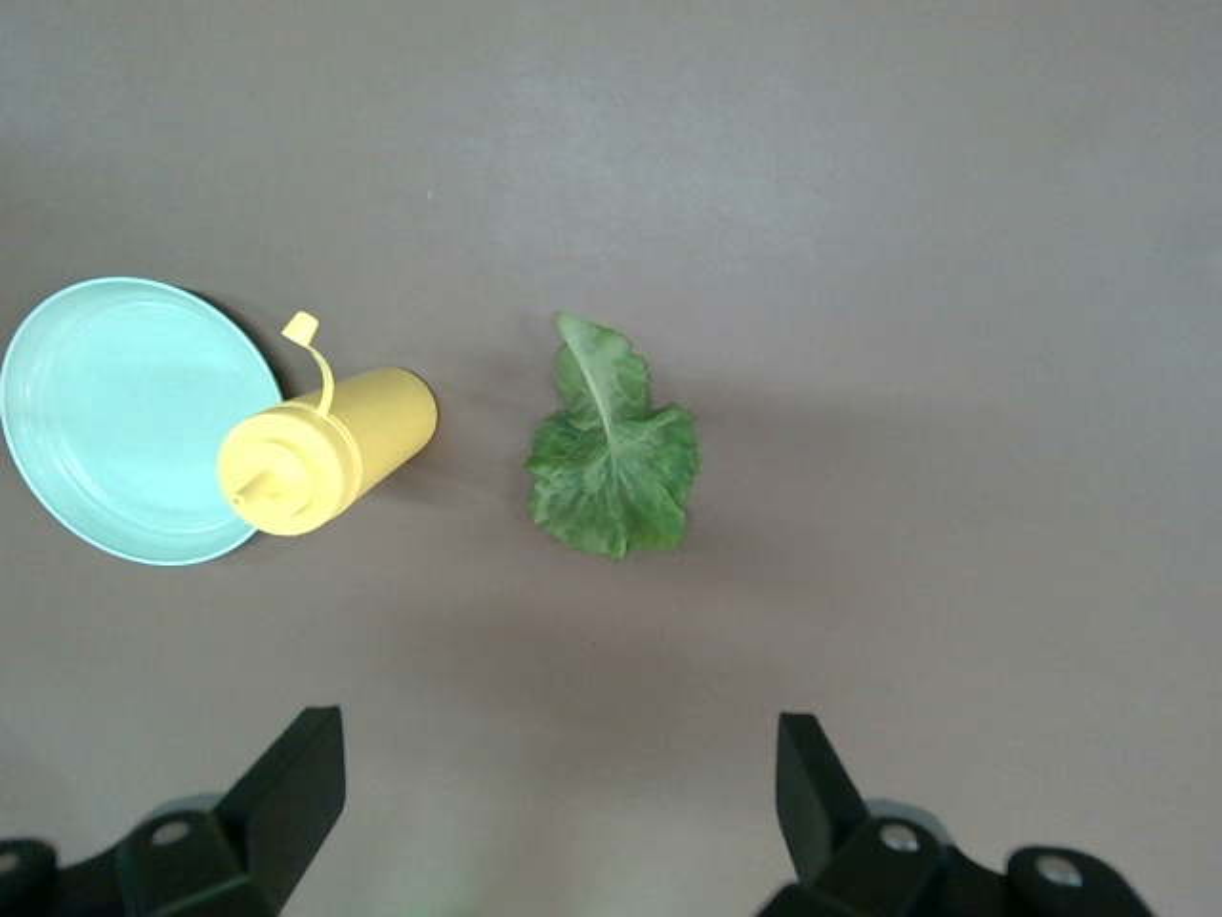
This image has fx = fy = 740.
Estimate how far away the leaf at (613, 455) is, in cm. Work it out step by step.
Actual span: about 14.2 cm
Endpoints: (594, 552), (635, 354)
Apparent span = sqrt((635 - 594)^2 + (552 - 354)^2) = 202 px
Distance from the camera = focal length * actual span / apparent span = 740 * 14.2 / 202 = 52.0 cm
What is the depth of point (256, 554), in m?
0.544
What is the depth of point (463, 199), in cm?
47.4
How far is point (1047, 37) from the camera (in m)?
0.434
